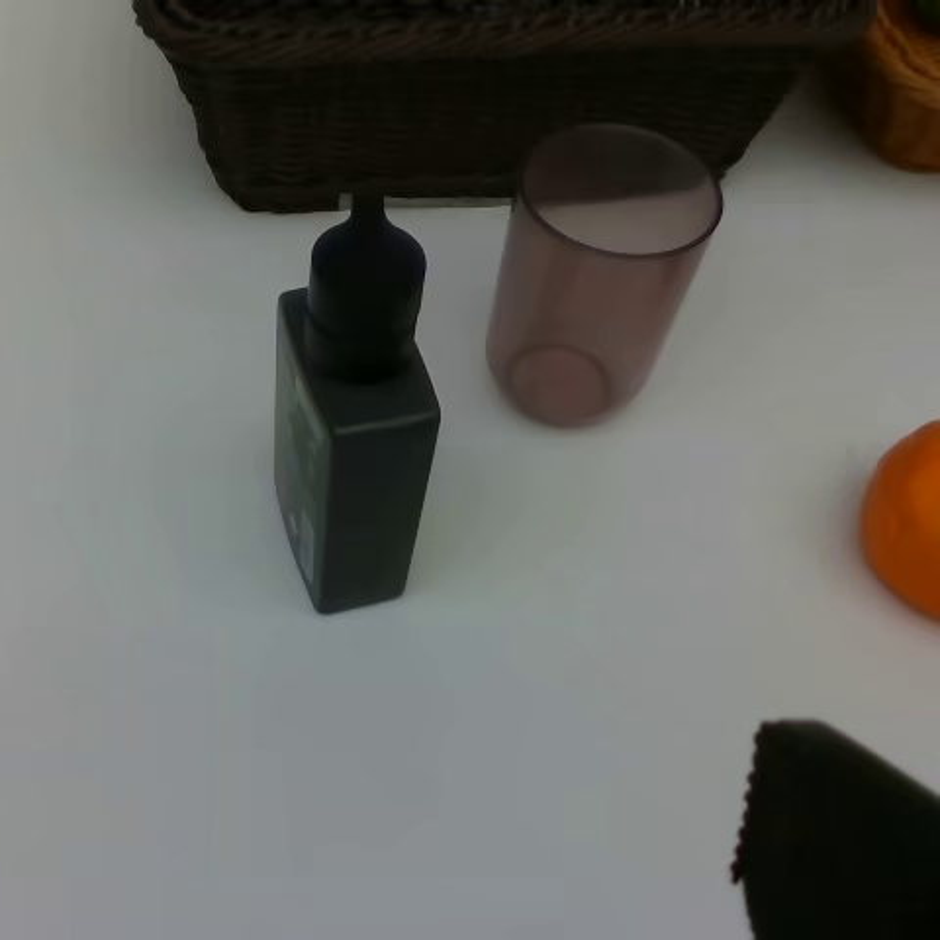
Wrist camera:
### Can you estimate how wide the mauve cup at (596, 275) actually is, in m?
Around 0.065 meters.

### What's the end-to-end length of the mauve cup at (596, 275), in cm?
Around 11.3 centimeters.

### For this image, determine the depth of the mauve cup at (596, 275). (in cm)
Around 39.0 centimeters.

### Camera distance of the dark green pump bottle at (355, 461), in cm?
Around 34.2 centimeters.

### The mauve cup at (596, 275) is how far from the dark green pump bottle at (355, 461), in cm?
Around 11.2 centimeters.

